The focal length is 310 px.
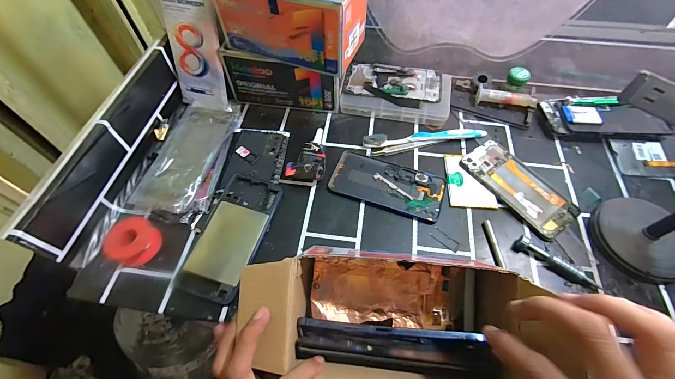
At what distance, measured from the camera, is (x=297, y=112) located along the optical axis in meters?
0.52

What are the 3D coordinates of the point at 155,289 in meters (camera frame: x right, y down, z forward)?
(-0.209, 0.116, 0.362)

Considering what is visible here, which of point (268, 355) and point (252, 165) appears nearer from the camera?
point (268, 355)

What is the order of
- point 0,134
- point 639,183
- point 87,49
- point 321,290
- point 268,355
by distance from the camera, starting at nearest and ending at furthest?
point 268,355 < point 321,290 < point 639,183 < point 0,134 < point 87,49

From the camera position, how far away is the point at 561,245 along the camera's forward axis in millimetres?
391

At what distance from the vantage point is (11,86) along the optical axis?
584 millimetres

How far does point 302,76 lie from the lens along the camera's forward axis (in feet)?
1.51

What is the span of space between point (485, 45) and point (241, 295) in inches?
19.43

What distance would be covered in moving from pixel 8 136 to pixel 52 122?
0.08 metres

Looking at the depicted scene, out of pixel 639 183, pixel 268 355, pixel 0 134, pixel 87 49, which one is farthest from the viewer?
pixel 87 49

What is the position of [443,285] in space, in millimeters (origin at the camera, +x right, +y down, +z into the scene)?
(105, 95, 311)

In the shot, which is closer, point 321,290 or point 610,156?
point 321,290

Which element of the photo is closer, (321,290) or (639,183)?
(321,290)

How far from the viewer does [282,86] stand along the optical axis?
1.584ft

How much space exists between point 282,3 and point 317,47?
61 mm

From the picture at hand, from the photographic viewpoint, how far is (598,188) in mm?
439

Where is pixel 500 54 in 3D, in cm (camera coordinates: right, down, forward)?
(25.6, -21.3, 49.5)

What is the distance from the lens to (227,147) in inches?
18.34

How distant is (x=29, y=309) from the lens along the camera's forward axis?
83.1cm

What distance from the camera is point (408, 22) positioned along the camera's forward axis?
0.48m

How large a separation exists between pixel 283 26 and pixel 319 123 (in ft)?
0.52

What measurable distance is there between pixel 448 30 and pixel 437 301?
1.306ft

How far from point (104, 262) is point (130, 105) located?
0.21 meters
